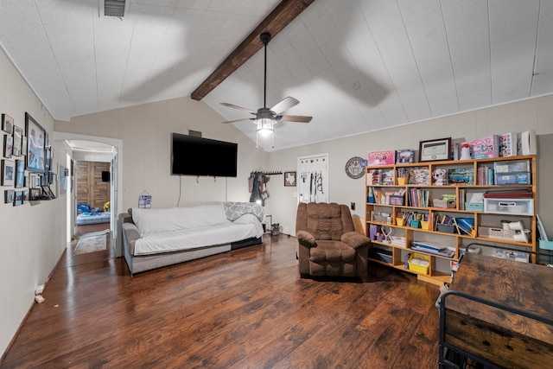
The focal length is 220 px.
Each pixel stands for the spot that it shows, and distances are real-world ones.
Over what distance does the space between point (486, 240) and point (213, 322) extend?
10.6ft

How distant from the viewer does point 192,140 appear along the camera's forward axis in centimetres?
463

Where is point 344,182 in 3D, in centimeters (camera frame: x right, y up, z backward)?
(133, 3, -428)

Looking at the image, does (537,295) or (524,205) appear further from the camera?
(524,205)

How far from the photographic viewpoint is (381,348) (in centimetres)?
177

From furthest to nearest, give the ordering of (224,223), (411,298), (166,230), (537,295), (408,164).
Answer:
(224,223) > (166,230) > (408,164) > (411,298) > (537,295)

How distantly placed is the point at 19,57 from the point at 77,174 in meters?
8.19

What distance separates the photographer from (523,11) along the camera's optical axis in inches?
71.2

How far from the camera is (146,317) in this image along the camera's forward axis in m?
2.12

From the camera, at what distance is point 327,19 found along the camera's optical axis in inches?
91.3

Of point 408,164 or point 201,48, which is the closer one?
point 201,48

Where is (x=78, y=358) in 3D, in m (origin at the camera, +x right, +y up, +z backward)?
(-1.47, -1.29, -1.62)

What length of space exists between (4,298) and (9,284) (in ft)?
0.43

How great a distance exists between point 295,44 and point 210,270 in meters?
3.35

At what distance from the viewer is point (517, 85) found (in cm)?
242

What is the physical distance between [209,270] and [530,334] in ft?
10.5

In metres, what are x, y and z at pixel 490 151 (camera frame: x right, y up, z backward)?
(2.53, 0.39, -2.58)

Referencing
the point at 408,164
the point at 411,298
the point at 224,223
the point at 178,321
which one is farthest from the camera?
the point at 224,223

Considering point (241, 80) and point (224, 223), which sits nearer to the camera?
point (241, 80)

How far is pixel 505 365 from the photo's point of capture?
37.2 inches

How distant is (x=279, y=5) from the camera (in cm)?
223

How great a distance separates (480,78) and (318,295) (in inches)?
123

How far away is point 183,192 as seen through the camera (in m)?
4.65
